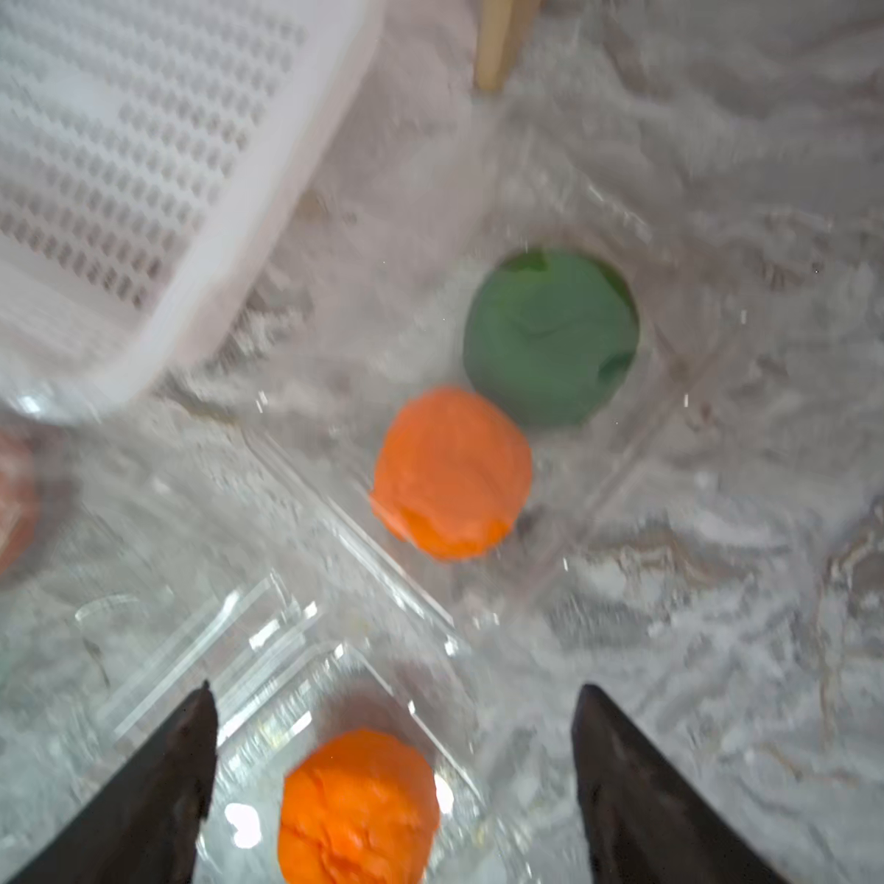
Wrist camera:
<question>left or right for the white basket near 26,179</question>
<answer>left</answer>
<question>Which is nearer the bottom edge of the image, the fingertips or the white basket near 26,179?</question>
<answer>the fingertips</answer>
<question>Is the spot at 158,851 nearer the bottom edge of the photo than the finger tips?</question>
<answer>yes</answer>
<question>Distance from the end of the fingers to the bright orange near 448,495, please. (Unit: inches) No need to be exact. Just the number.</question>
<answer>4</answer>
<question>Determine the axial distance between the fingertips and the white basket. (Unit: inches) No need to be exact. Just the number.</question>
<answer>9</answer>
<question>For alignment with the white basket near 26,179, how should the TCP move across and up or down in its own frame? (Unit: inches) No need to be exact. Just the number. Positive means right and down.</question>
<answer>-8, -3</answer>
